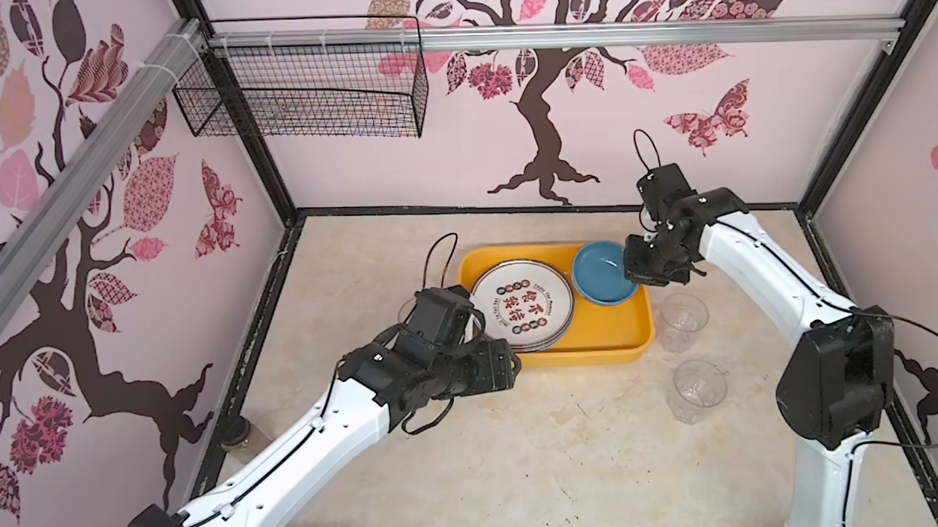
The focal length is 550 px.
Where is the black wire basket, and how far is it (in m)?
(353, 90), 0.811 m
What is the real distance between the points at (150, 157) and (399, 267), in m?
0.475
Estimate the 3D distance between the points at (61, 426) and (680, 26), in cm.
107.8
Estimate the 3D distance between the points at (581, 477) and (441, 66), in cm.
76.2
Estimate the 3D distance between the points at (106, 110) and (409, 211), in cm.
61.4
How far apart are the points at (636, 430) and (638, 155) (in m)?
0.456
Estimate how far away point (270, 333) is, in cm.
105.5
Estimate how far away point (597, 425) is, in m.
0.927
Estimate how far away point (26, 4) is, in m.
0.618
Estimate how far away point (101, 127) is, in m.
0.716
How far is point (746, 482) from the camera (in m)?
0.862
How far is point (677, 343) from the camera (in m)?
0.996
